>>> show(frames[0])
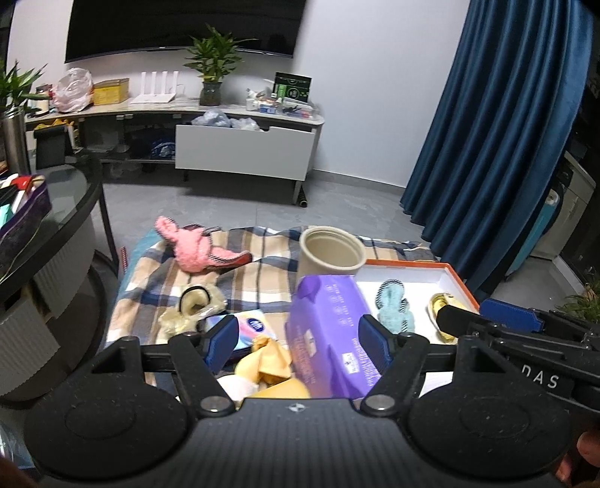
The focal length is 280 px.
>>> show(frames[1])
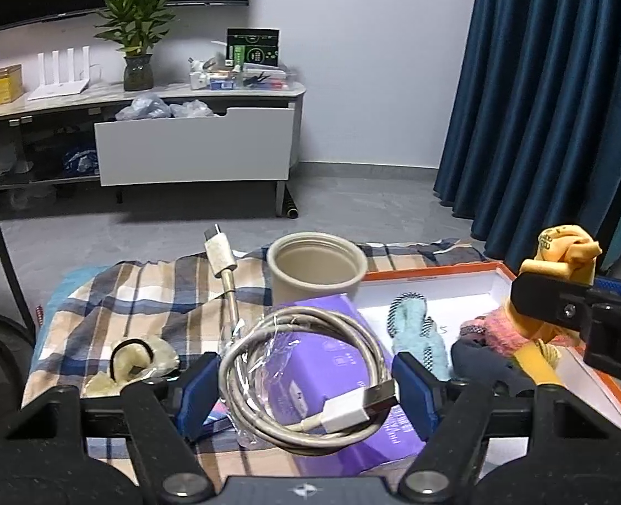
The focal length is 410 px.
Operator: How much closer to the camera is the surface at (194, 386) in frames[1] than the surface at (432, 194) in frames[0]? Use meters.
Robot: 1.353m
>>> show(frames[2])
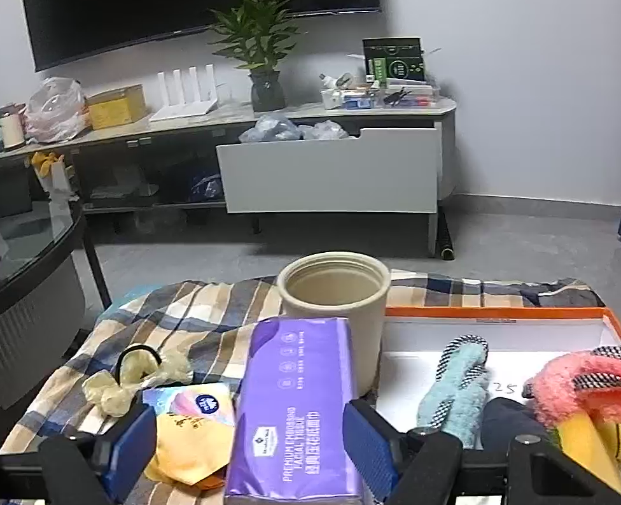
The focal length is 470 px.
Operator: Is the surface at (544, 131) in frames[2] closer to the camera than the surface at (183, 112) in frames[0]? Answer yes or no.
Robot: no
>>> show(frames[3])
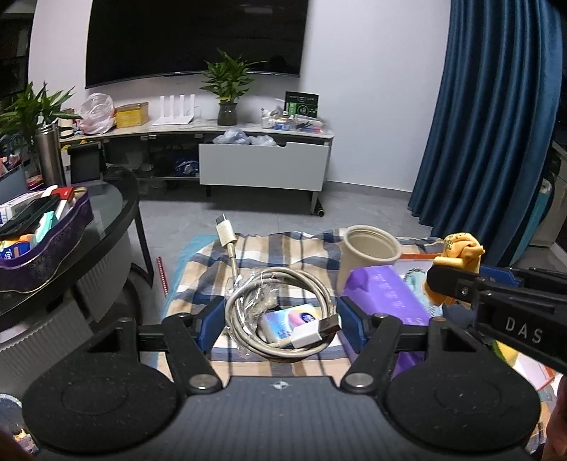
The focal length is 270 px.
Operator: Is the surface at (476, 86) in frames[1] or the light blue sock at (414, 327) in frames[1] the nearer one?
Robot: the light blue sock at (414, 327) in frames[1]
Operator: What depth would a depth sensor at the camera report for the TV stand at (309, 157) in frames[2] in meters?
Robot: 1.275m
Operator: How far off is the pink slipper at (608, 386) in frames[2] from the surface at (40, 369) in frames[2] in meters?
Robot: 0.763m
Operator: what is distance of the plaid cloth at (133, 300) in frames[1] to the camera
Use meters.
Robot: 0.447m
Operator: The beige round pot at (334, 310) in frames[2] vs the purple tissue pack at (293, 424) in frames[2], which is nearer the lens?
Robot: the purple tissue pack
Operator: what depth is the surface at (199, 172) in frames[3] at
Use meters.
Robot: 1.318m
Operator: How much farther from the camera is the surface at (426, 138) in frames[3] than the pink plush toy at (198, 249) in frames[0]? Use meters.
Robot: 1.190m
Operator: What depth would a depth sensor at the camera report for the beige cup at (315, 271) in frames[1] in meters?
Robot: 0.408m
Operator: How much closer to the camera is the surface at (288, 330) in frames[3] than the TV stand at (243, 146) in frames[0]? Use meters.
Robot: 0.819m
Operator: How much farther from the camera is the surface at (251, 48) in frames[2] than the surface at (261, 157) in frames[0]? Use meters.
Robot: 0.212m
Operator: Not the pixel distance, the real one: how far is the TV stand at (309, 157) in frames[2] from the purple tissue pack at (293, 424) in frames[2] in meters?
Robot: 1.090m
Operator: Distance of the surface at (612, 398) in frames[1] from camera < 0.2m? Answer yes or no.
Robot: no
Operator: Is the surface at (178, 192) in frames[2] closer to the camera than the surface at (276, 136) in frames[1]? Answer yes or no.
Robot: no
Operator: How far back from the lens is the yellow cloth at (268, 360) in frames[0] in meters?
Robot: 0.279m
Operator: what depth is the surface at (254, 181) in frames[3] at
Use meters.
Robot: 1.260m
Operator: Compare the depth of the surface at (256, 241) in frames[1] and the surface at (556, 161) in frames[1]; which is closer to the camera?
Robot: the surface at (556, 161) in frames[1]
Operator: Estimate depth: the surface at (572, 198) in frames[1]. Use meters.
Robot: 1.016m
